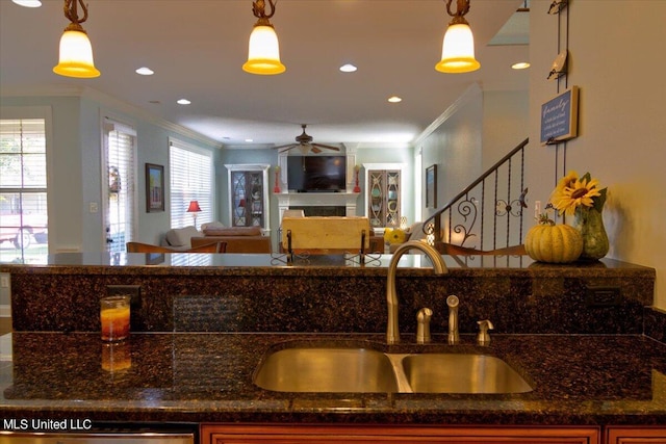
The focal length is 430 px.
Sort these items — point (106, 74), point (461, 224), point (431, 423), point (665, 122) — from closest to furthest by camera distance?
point (431, 423), point (665, 122), point (106, 74), point (461, 224)

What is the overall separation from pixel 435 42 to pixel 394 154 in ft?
20.2

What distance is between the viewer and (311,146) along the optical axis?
855 cm

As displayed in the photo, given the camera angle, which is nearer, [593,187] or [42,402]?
[42,402]

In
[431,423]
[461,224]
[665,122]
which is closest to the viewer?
[431,423]

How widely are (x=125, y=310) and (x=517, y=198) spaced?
434 centimetres

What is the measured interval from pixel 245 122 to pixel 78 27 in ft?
17.7

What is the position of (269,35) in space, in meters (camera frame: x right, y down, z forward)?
(-0.23, -0.68, 1.58)

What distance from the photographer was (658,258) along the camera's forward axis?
1.30m

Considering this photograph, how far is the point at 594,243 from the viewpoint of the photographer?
1.44 m

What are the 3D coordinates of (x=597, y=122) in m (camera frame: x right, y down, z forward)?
(1.01, -0.38, 1.65)

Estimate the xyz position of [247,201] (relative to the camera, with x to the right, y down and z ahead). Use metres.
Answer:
(-1.92, -0.47, 9.71)

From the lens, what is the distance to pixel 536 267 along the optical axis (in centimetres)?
137

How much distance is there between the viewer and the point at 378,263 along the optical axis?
4.93 ft

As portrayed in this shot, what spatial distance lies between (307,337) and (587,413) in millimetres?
762

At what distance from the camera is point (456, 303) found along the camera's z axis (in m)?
1.31

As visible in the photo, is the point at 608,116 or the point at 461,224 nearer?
the point at 608,116

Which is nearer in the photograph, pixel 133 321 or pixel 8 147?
pixel 133 321

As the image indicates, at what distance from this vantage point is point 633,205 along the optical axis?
141 centimetres

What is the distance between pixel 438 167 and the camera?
6.76 meters

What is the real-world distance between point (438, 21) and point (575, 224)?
6.70 ft

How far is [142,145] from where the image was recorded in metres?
6.13

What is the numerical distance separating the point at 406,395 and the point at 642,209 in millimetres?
1008
